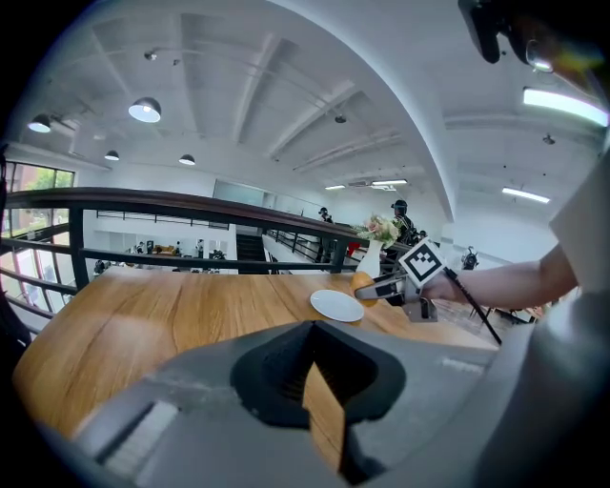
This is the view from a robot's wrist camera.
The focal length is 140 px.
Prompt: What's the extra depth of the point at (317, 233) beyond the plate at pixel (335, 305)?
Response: roughly 0.31 meters

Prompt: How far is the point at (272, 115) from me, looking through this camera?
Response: roughly 3.04 meters

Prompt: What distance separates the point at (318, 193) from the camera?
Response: roughly 6.28 meters

